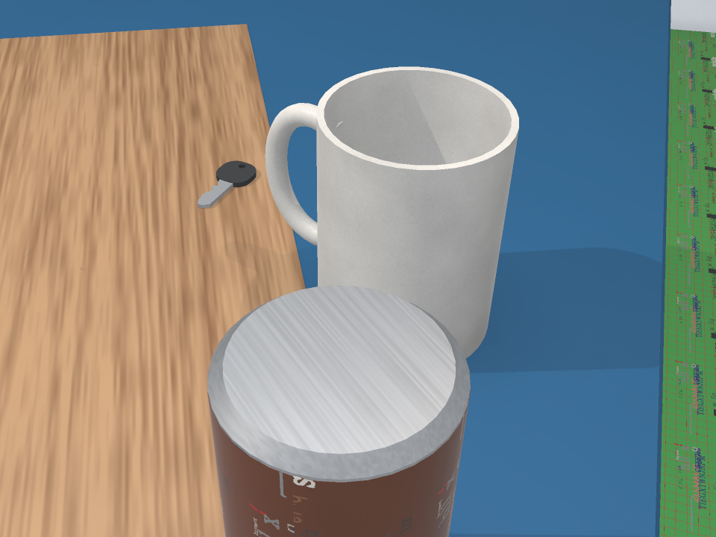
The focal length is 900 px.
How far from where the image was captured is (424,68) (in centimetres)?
38.1

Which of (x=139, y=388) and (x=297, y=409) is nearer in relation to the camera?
(x=297, y=409)

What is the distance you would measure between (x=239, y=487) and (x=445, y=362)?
5.9 cm

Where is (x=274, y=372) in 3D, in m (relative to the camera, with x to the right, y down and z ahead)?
(-0.020, 0.026, 0.221)

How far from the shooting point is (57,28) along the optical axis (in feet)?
2.11

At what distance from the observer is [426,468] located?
8.29 inches

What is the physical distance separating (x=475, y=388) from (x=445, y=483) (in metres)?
0.16

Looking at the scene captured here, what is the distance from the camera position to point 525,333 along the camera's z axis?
1.349ft

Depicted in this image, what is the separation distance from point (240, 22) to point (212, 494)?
415 mm

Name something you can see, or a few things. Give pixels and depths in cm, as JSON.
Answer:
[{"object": "key", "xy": [228, 180], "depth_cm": 49.3}]

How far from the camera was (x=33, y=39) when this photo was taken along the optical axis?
628mm

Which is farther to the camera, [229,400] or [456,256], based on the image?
[456,256]

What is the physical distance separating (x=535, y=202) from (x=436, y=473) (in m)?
0.30

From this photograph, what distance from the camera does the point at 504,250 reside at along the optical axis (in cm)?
45.7

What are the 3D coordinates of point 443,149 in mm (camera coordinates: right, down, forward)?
(38, -53, 401)

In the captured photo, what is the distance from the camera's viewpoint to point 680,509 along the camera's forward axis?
1.39 m

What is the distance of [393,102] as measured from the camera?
38.9cm

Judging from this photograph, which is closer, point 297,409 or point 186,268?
point 297,409
